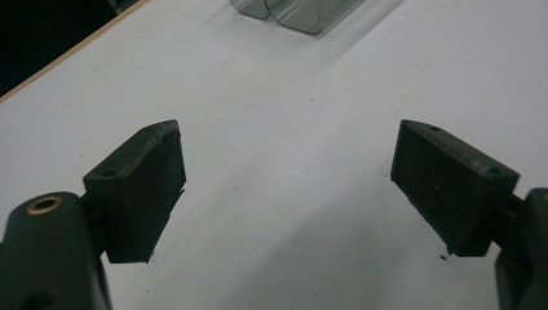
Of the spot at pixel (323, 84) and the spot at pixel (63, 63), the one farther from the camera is the spot at pixel (63, 63).
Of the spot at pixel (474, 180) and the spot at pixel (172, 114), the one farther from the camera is the spot at pixel (172, 114).
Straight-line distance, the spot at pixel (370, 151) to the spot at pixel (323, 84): 2.3 in.
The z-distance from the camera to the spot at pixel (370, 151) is 5.3 in.
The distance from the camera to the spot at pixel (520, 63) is 5.4 in.
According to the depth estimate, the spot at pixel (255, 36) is 9.0 in from the camera.
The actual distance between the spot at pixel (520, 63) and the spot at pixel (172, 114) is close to 8.1 in.
